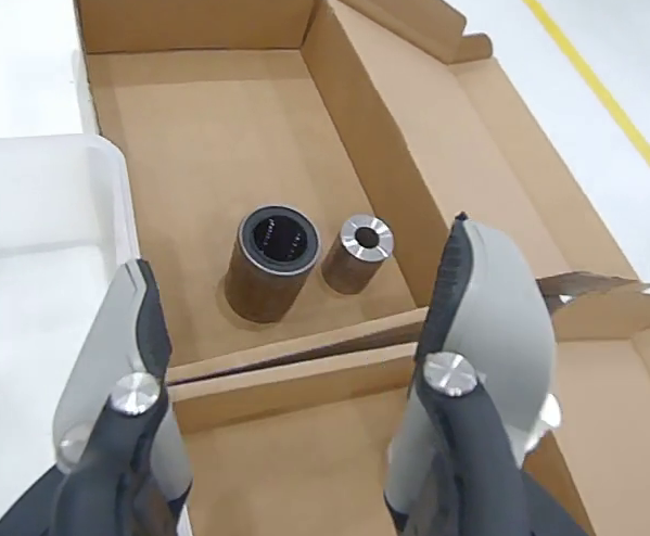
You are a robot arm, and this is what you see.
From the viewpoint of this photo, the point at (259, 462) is thirty-two centimetres away.
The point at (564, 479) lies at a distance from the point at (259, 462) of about eighteen centimetres.
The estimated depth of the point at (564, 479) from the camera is thirty centimetres.
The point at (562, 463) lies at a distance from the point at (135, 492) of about twenty-nine centimetres.
